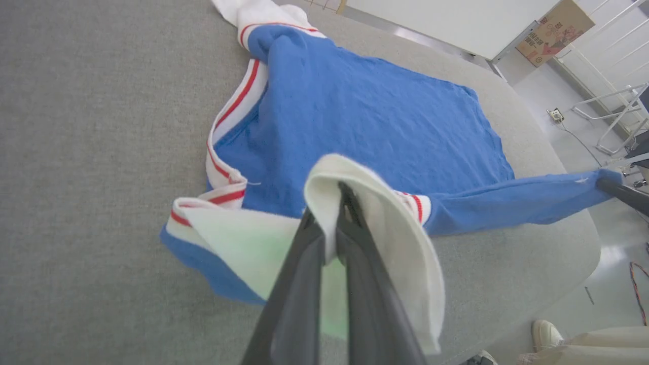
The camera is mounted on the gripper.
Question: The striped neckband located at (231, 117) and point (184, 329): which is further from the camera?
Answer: I'd go with the striped neckband located at (231, 117).

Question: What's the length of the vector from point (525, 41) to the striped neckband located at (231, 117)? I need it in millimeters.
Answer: That's roughly 3092mm.

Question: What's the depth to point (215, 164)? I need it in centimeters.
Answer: Its depth is about 17.6cm.

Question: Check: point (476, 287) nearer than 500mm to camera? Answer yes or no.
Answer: Yes.

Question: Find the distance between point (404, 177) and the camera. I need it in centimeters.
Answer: Approximately 26.8cm.

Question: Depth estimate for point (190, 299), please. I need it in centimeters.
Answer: Depth: 15.5cm.

